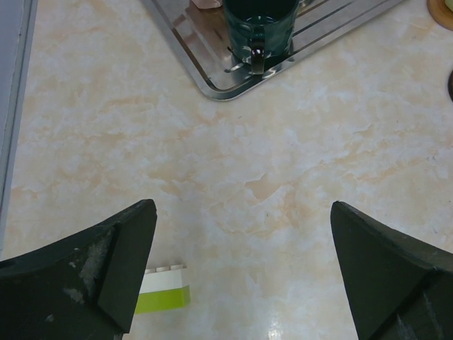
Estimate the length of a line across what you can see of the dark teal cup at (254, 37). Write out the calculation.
Actual size ≈ 7.7 cm
Opposite edges: (229, 37), (291, 37)
Apparent size = 291 − 229 = 62 px
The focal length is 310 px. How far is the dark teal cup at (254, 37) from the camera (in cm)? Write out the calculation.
Distance from the camera = focal length × actual size ÷ apparent size = 310 × 7.7 ÷ 62 = 38.5 cm
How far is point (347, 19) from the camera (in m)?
0.426
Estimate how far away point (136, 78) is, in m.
0.424
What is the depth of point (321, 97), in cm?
40.0
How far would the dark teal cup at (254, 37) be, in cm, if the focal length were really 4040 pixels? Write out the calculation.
Distance from the camera = focal length × actual size ÷ apparent size = 4040 × 7.7 ÷ 62 = 501.7 cm
